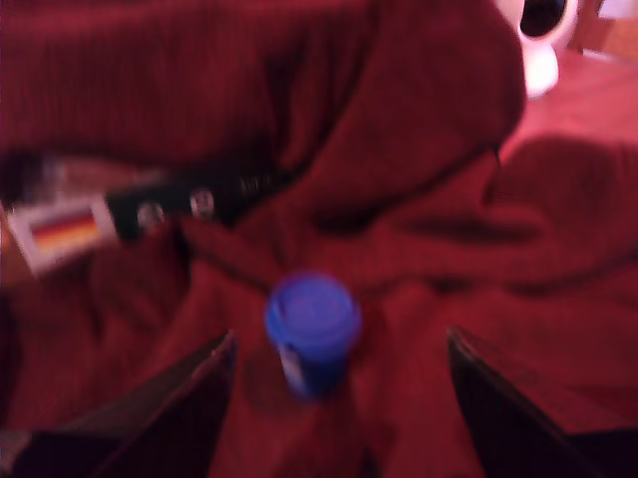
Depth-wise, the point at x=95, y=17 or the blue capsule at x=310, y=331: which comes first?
the blue capsule at x=310, y=331
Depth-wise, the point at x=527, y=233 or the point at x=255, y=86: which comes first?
the point at x=255, y=86
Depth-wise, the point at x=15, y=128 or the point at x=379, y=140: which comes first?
the point at x=15, y=128
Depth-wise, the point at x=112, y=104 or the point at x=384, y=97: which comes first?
the point at x=112, y=104
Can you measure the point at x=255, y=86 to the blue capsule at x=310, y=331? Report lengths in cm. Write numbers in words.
eleven centimetres
